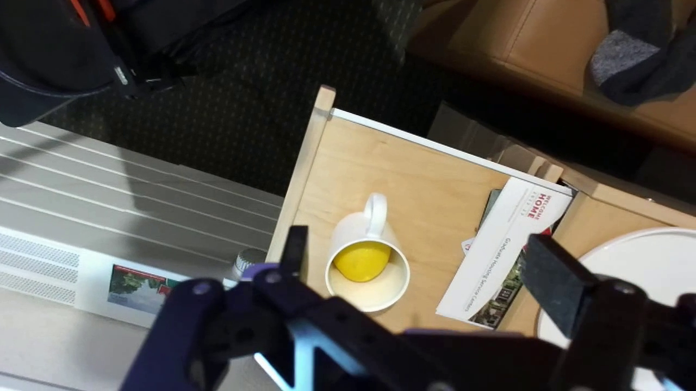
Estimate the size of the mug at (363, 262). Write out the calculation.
Real size ≈ 12.3 cm
Endpoints: (347, 215), (379, 310)
Size in the image = √((379 - 347)² + (310 - 215)²) = 100 px
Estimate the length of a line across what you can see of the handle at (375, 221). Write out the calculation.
Real size ≈ 5.1 cm
Endpoints: (375, 193), (375, 237)
Size in the image = 237 - 193 = 44 px
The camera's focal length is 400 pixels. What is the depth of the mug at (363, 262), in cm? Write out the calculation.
Distance from the camera = focal length × real size / size in the image = 400 × 12.3 / 100 = 49.2 cm
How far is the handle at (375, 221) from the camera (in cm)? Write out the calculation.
Distance from the camera = focal length × real size / size in the image = 400 × 5.1 / 44 = 46.4 cm
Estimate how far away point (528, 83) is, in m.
0.51
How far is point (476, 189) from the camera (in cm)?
51.5
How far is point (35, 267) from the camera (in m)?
0.66
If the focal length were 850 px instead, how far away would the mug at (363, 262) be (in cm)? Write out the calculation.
Distance from the camera = focal length × real size / size in the image = 850 × 12.3 / 100 = 104.5 cm
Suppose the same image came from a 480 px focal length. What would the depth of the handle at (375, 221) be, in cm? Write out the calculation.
Distance from the camera = focal length × real size / size in the image = 480 × 5.1 / 44 = 55.6 cm
